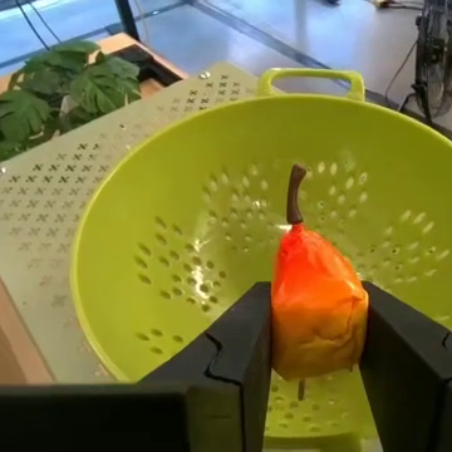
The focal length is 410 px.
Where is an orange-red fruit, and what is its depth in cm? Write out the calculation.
Location: (312, 301)
Opposite edges: (274, 279), (359, 279)
Size in the image = 359 - 274 = 85 px
True size ≈ 2.0 cm
Distance from the camera = focal length × true size / size in the image = 410 × 2.0 / 85 = 9.6 cm
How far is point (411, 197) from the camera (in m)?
0.181
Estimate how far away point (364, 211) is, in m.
0.196
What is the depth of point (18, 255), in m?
0.224
